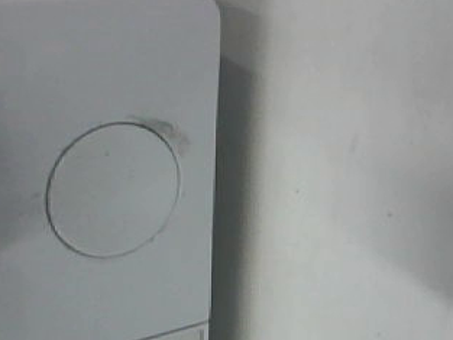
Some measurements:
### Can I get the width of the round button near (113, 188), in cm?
Probably around 3.6 cm.

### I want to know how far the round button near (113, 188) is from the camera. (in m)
Depth: 0.184 m.

